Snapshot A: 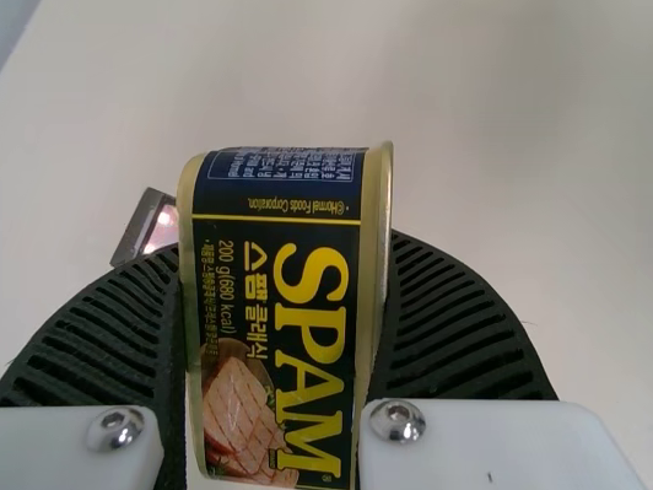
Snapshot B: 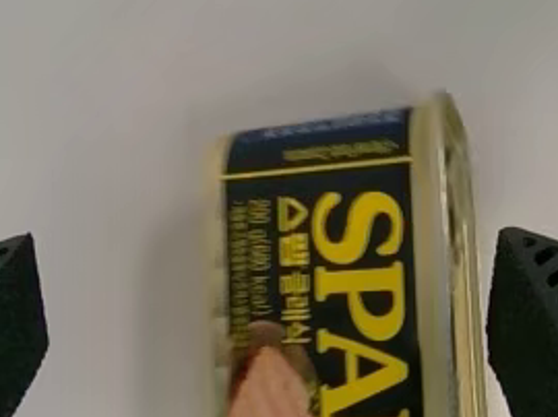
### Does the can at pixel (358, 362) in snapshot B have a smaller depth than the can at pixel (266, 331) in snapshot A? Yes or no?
No.

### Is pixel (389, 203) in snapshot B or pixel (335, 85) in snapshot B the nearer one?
Pixel (389, 203) in snapshot B.

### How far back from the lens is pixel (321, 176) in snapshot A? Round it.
About 10 cm.

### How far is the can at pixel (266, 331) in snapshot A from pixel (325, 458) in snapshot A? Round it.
About 4 cm.

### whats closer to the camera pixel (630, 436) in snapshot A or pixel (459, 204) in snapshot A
Pixel (630, 436) in snapshot A.

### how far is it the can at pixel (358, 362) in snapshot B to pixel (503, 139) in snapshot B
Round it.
About 9 cm.

